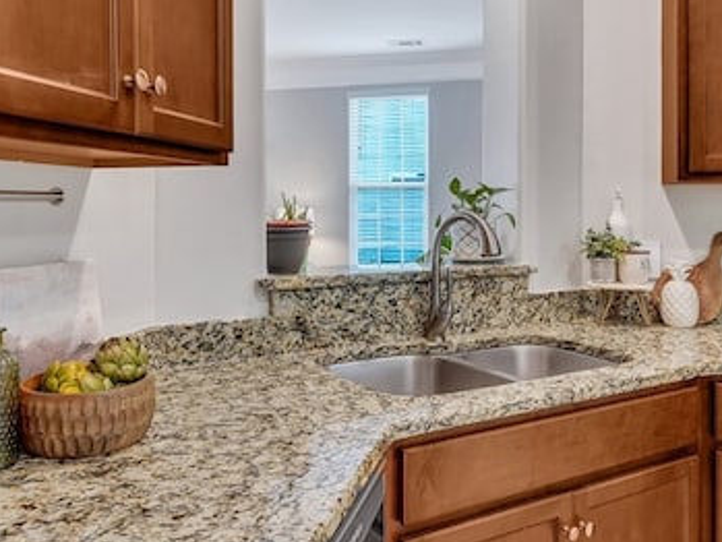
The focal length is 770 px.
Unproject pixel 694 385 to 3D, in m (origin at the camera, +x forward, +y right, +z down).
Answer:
(1.94, 0.83, 0.28)

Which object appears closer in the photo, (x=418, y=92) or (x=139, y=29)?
(x=139, y=29)

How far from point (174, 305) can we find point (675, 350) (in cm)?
130

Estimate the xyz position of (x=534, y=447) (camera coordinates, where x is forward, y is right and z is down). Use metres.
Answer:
(1.66, 0.37, 0.37)

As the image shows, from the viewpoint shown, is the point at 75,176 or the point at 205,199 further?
the point at 205,199

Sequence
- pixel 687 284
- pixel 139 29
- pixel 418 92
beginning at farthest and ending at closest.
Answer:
pixel 418 92 > pixel 687 284 > pixel 139 29

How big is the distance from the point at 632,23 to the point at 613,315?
38.4 inches

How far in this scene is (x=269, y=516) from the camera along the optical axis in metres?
1.01

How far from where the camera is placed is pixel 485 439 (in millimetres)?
1583

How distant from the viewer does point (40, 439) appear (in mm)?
1221

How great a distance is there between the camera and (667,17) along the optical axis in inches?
94.0

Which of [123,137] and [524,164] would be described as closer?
[123,137]

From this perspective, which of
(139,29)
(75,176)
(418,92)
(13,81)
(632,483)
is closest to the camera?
(13,81)

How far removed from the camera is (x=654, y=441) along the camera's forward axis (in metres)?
1.86

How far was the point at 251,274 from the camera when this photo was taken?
6.49 feet

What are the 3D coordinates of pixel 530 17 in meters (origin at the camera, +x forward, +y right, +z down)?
(2.46, 0.55, -0.83)

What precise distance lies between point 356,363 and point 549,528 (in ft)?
2.03

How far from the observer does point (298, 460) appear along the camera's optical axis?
1218 mm

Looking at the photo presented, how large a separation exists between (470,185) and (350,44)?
5.81 feet

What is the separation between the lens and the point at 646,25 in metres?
2.51

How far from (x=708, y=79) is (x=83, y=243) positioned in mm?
1768

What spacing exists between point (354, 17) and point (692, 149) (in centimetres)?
395

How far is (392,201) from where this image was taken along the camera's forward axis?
297 inches
